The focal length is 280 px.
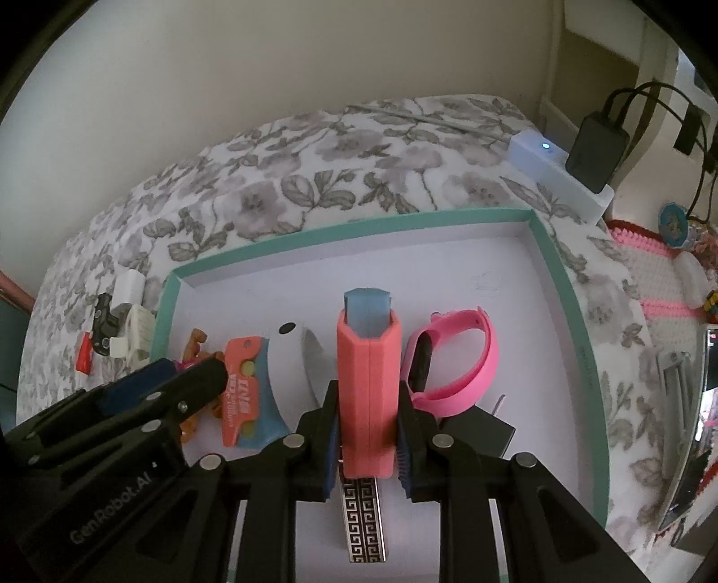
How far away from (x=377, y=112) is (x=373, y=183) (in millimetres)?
163

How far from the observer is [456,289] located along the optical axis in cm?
17.5

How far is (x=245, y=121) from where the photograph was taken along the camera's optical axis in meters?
0.341

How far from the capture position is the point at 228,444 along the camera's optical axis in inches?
5.34

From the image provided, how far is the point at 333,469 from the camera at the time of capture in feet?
0.253

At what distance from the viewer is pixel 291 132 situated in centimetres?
29.7

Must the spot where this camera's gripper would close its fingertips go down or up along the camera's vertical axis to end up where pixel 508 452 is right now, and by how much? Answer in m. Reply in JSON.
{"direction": "down", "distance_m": 0.043}

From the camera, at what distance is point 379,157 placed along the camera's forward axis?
24.3 centimetres

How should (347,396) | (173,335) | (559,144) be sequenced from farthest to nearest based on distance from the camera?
(559,144) > (173,335) > (347,396)

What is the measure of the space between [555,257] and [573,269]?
46 millimetres

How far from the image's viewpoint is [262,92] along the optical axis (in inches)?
11.87

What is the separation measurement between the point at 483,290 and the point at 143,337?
0.895ft

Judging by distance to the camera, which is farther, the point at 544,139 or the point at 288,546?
the point at 544,139

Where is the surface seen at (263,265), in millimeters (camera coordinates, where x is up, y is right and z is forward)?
(39, -78, 201)

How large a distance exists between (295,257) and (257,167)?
0.560 ft

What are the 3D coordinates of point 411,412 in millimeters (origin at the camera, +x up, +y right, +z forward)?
(-34, 17, 93)

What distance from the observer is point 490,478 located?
6.4 cm

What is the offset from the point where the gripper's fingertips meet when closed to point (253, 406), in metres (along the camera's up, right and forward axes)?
(-0.015, -0.064, 0.014)

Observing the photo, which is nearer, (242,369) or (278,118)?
(242,369)

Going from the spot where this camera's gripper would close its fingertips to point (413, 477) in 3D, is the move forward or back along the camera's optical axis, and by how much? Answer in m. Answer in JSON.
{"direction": "back", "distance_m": 0.062}

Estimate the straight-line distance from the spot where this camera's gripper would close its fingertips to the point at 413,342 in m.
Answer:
0.039

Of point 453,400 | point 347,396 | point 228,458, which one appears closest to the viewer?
point 347,396

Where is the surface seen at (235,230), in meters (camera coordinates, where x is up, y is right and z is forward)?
(0.082, -0.123, 0.235)

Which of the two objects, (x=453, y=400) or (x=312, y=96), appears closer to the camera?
(x=453, y=400)

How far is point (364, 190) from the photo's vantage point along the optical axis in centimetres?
22.4

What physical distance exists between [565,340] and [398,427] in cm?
12.9

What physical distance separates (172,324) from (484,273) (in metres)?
0.243
